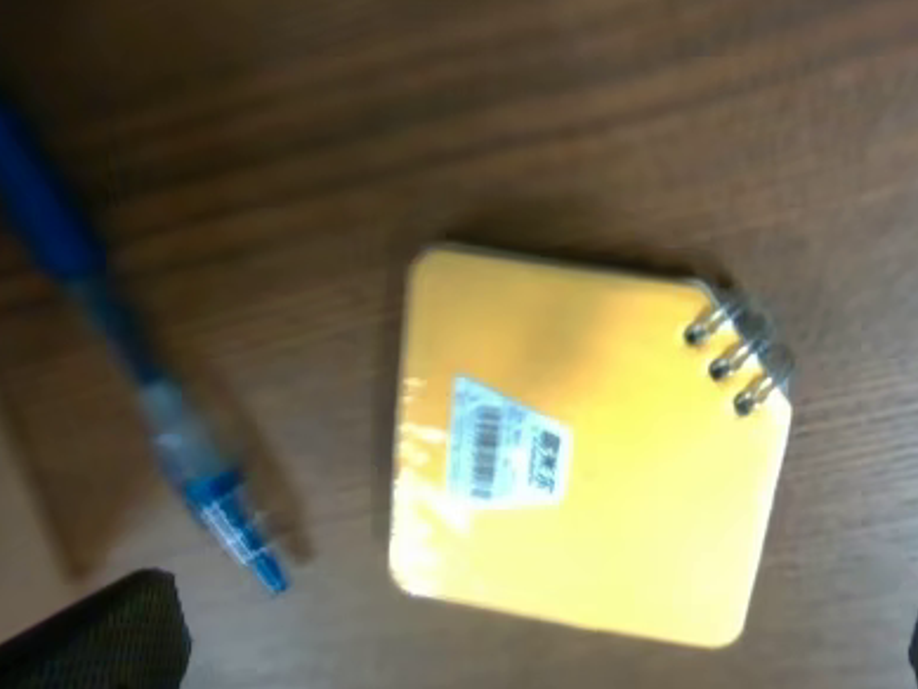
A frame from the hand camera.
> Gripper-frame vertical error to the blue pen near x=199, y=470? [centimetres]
down by 3.4cm
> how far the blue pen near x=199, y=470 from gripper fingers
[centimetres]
roughly 11.9cm
